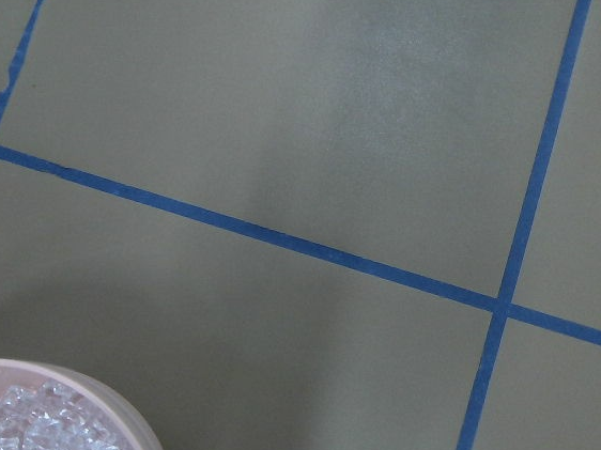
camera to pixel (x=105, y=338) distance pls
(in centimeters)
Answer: 35.4
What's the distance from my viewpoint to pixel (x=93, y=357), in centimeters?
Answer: 35.3
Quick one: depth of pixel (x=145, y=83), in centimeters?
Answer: 38.0
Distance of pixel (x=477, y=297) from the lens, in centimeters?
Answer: 34.9
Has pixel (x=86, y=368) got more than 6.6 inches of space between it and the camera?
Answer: yes
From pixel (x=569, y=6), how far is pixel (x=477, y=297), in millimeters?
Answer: 233
